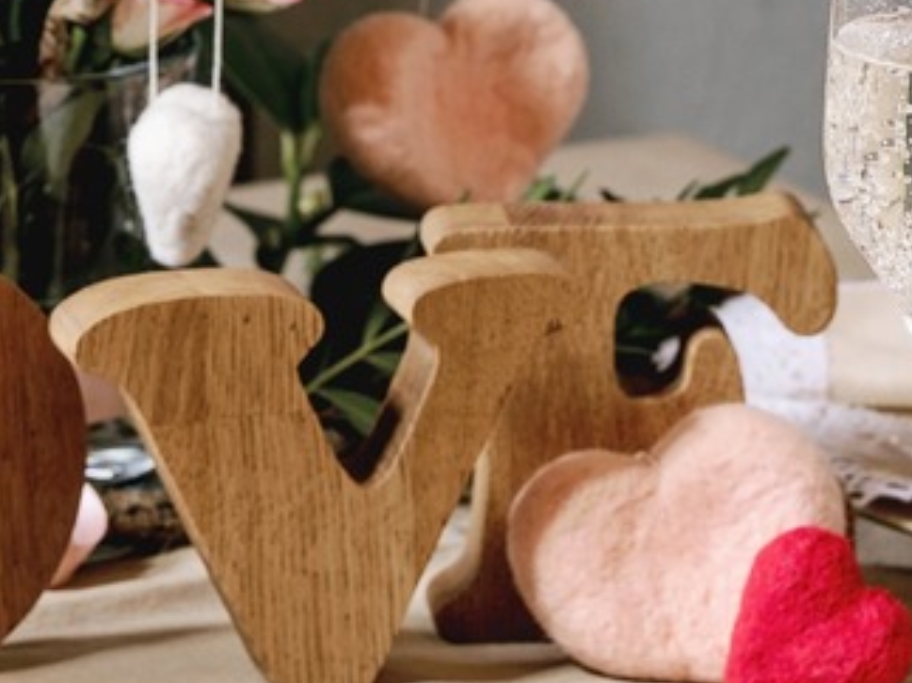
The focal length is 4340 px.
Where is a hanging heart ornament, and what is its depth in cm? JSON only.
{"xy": [456, 94], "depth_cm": 135.3}
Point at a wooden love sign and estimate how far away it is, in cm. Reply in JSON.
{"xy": [26, 455], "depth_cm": 118.5}
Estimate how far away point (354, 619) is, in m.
1.17
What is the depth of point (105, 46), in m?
1.27
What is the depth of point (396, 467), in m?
1.18
